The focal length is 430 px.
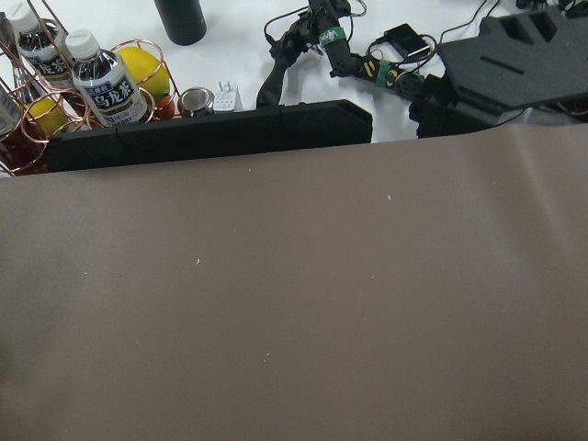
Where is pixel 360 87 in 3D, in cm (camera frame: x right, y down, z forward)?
(10.5, -21.5, 68.0)

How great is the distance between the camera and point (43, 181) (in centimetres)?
51.1

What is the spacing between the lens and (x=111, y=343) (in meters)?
0.416

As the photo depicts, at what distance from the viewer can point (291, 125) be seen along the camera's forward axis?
19.31 inches

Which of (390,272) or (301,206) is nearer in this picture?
(390,272)

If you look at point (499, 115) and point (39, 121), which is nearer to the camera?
point (499, 115)

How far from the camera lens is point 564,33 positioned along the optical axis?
0.533m

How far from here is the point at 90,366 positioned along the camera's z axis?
0.407m

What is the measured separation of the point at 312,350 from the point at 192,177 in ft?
0.788

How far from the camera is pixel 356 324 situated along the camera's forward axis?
16.05 inches

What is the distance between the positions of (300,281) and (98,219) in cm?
24.1

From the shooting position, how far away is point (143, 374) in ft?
1.313

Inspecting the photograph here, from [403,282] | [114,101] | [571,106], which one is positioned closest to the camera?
[403,282]

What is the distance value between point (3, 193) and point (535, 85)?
2.101 ft

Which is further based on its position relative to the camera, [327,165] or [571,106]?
[571,106]

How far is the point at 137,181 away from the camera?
501 millimetres

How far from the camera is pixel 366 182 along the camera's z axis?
479mm

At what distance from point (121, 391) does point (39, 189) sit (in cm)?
26.6

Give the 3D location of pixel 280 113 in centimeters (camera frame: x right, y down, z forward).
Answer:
(-1.5, -12.2, 47.4)

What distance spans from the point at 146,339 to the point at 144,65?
366mm

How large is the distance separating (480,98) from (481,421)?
1.142 ft

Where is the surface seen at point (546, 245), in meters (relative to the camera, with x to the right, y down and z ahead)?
(0.254, 0.023, 0.430)

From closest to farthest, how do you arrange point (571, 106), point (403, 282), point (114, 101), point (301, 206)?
point (403, 282) < point (301, 206) < point (114, 101) < point (571, 106)
